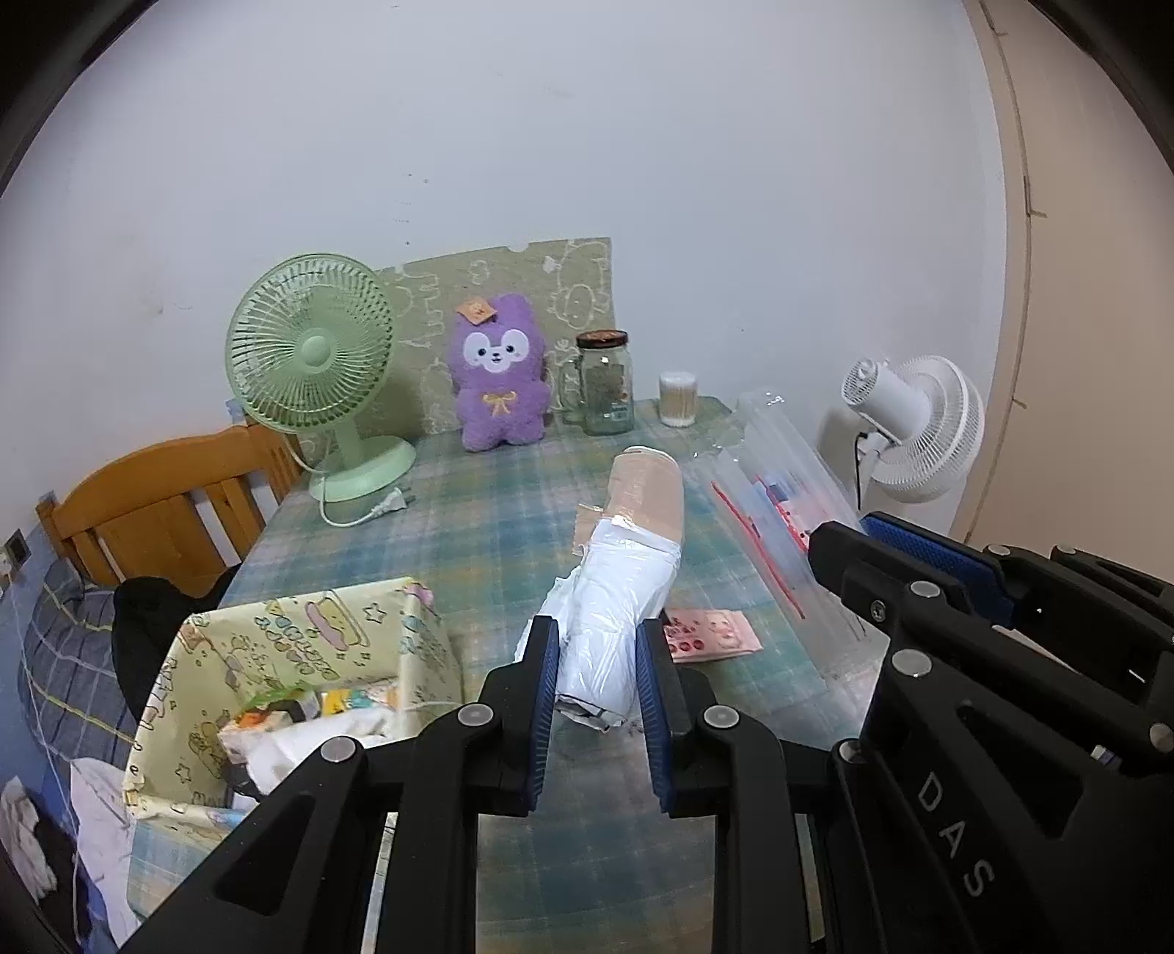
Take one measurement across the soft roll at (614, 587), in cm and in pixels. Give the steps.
Actual size ≈ 3.1 cm
Edge pixels: (567, 575), (665, 600)
Size in the image = √((665 − 567)² + (600 − 575)²) = 101 px
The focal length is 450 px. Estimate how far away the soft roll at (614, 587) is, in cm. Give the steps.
Depth = focal length × actual size ÷ size in the image = 450 × 3.1 ÷ 101 = 13.8 cm
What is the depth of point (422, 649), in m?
0.22
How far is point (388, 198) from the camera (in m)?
0.49
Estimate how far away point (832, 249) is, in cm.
64.1
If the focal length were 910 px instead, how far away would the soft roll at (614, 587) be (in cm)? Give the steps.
Depth = focal length × actual size ÷ size in the image = 910 × 3.1 ÷ 101 = 27.9 cm
